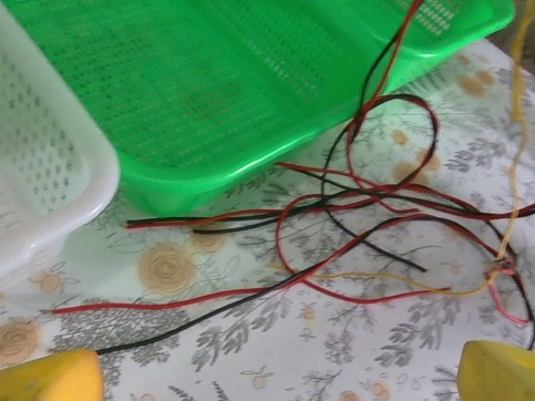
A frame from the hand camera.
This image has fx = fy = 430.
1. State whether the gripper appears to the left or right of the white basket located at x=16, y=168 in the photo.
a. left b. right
b
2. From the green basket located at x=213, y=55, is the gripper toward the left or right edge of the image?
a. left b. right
b
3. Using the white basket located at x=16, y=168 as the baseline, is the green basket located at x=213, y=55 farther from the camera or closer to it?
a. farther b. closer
a
